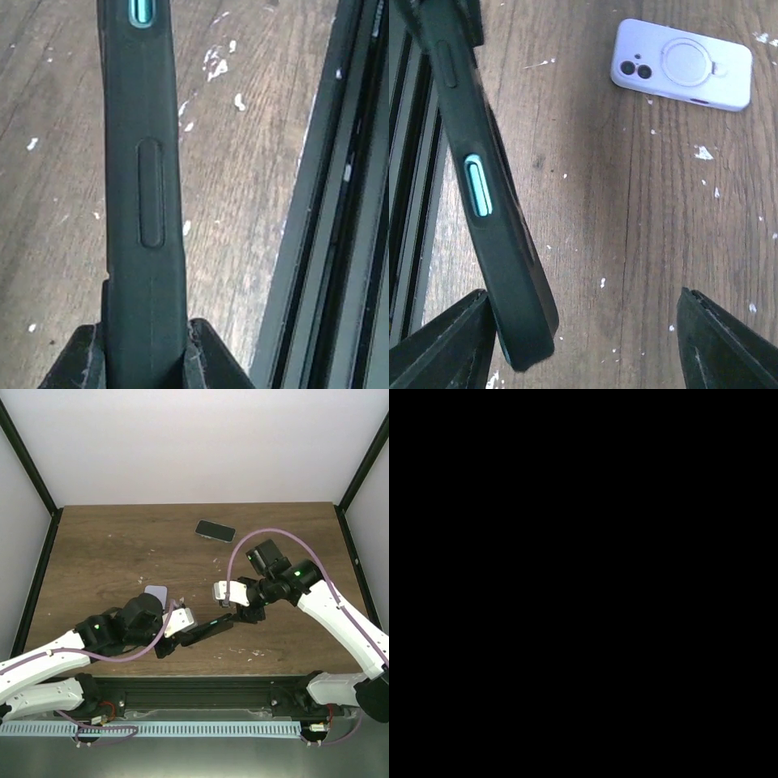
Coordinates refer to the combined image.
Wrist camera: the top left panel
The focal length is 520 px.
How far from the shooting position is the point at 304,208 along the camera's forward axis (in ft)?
1.03

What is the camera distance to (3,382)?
0.836ft

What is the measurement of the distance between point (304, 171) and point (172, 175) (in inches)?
9.70

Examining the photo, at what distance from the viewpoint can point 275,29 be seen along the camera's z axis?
1.160 ft

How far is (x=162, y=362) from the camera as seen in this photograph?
77 millimetres

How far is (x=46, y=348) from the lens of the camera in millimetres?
262

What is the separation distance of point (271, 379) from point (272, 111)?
0.16 meters

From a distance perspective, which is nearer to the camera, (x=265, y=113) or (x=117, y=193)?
(x=117, y=193)

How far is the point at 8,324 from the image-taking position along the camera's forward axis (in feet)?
0.87

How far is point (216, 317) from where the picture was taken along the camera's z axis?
280 millimetres

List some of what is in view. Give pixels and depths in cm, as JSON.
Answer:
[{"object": "black case", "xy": [142, 109], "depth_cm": 8.6}]

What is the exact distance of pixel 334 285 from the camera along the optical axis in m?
0.30

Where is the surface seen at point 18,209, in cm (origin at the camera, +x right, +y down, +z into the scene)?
(-10.0, 0.9, 28.7)

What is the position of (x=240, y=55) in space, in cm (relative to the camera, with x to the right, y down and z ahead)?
(3.1, -9.2, 34.3)

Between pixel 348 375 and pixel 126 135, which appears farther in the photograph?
pixel 348 375

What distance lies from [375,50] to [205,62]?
0.391ft

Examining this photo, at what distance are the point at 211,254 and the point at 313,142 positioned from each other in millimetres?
99

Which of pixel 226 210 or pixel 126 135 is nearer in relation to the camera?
pixel 126 135
